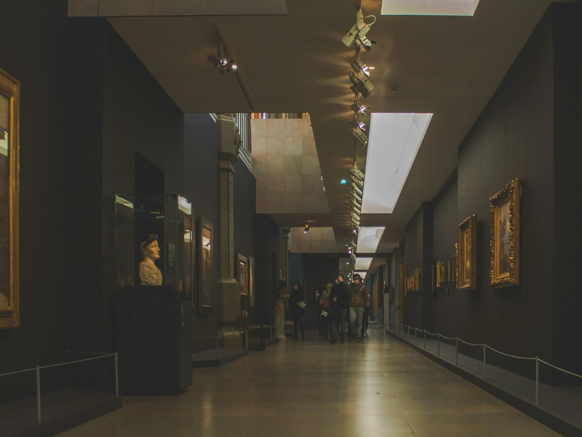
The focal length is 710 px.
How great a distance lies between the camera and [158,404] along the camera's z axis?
8.83 metres

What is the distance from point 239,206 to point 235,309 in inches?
180

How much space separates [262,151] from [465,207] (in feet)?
38.7

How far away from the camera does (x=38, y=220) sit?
340 inches

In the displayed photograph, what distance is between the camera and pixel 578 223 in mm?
8645

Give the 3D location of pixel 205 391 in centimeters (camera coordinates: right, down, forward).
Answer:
(-122, 246, 1016)

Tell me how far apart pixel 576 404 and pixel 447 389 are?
10.3 ft

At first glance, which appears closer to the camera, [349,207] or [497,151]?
[497,151]

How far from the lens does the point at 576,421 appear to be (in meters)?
6.26

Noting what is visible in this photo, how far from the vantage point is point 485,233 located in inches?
544

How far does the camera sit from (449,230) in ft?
70.9

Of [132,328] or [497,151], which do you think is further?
[497,151]

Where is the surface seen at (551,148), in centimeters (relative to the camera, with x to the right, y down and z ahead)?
(327, -88, 885)

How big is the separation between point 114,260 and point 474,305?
28.3 feet

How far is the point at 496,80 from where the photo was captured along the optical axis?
12.1m

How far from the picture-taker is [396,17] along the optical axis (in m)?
9.50

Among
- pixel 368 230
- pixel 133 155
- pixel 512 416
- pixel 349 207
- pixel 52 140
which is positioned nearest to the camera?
pixel 512 416

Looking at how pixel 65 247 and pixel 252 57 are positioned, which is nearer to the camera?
pixel 65 247

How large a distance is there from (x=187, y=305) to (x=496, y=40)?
5.88 m

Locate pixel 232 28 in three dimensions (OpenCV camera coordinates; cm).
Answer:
(-83, -268, 999)

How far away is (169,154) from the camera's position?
13.4 meters

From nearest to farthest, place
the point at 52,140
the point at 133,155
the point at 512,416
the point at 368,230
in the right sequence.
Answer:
the point at 512,416 < the point at 52,140 < the point at 133,155 < the point at 368,230

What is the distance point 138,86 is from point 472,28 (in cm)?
520
